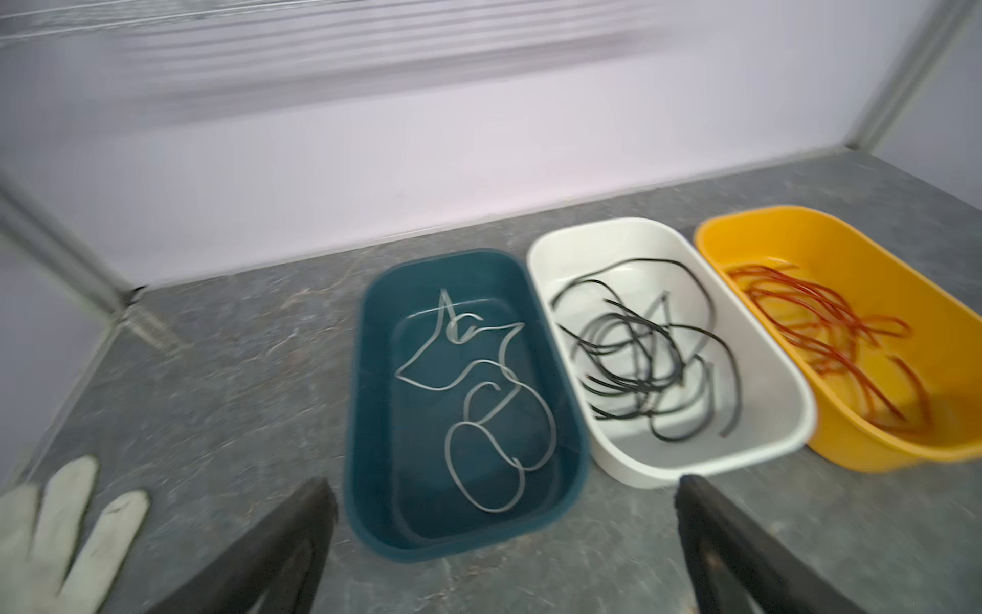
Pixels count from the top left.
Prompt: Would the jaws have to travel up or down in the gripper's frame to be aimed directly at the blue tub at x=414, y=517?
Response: down

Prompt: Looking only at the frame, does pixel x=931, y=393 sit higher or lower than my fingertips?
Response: higher

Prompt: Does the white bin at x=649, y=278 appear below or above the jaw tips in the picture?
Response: above

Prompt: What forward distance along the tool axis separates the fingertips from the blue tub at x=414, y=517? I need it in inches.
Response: 4.2

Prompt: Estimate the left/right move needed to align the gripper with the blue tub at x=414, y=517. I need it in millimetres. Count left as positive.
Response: +61

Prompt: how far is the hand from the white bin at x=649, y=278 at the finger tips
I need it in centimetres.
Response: 35.4

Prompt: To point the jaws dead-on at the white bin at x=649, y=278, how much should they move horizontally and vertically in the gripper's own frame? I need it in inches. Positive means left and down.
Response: -7.0, +2.6

